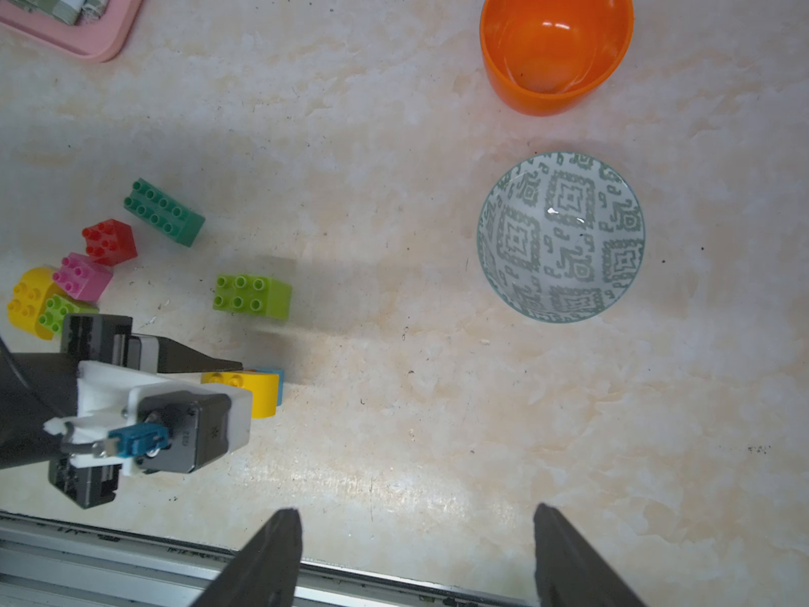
Q1. OK, so which way does the orange plastic bowl at column 554, row 45 need to be slid to line up with the gripper, left or right in this view?
A1. left

Q2. Could you work out how the orange plastic bowl at column 554, row 45 must move to reach the patterned bowl at column 562, row 220, in terms of the camera's left/right, up/down and forward/back? (in centimeters)
A2. right by 0.4, down by 13.6 and back by 0.5

